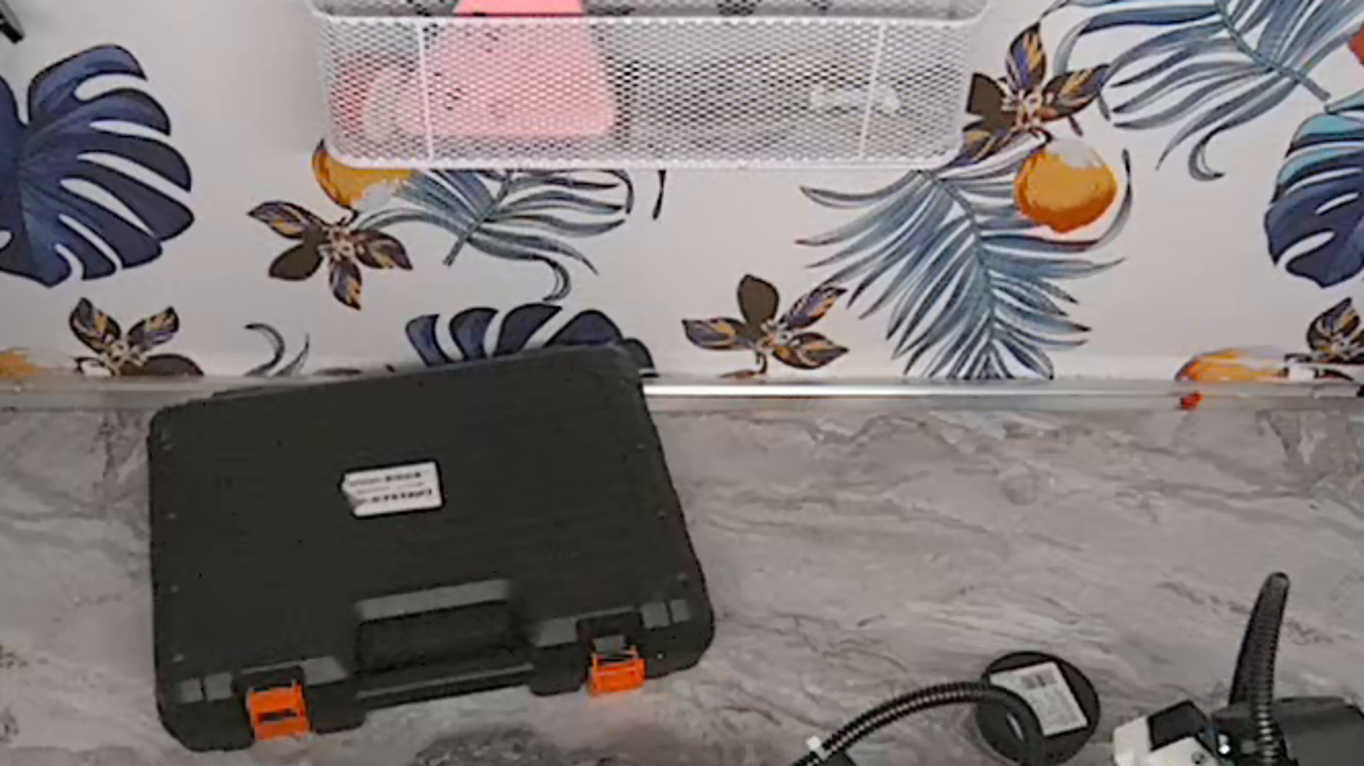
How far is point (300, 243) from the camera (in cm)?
117.5
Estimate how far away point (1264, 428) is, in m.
1.221
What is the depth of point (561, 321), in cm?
123.8
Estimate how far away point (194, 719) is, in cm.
99.3
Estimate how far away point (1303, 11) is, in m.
1.015
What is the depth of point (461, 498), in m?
1.076
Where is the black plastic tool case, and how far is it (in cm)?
(325, 553), 108.2 cm
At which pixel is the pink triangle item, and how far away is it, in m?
(518, 48), 0.939 m
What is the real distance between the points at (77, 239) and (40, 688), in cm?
35.3
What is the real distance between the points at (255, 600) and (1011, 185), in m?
0.622
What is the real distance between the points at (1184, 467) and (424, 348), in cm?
61.4
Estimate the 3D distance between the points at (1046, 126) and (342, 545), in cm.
57.8
